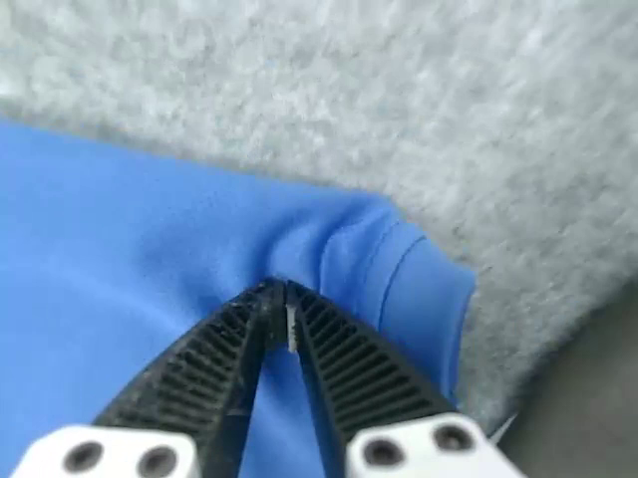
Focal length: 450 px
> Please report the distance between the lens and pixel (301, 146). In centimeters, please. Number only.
11.6
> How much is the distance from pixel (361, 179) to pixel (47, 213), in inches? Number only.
3.1
